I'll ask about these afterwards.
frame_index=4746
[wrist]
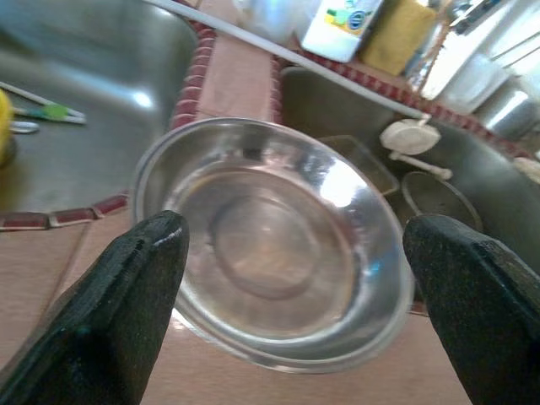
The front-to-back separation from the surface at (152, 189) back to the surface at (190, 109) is 11 cm.
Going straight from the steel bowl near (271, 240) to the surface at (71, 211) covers 11 cm.
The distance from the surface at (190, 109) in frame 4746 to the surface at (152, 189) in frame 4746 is 12 cm.
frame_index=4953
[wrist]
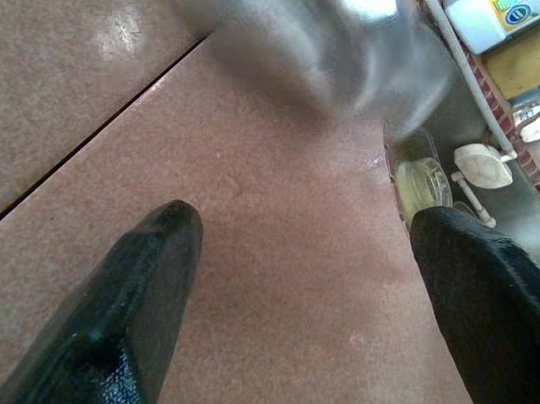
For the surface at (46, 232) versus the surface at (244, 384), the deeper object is the surface at (244, 384).
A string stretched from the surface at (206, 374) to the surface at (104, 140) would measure 7 cm.
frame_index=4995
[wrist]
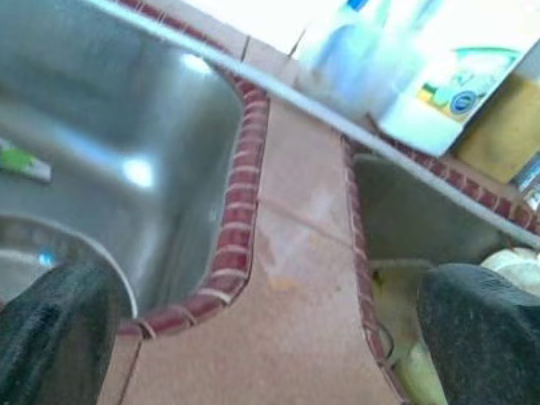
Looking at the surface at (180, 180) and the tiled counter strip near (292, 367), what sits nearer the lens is the tiled counter strip near (292, 367).
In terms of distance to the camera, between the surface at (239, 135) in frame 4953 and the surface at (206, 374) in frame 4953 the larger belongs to the surface at (239, 135) in frame 4953.
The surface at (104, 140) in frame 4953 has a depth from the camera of 10 cm.
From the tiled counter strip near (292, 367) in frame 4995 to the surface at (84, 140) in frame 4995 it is 34 cm.
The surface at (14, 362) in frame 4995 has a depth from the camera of 6 cm.
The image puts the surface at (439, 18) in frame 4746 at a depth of 44 cm.
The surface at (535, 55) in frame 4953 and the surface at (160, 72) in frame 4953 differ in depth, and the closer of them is the surface at (160, 72) in frame 4953.
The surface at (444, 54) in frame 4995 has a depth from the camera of 45 cm.
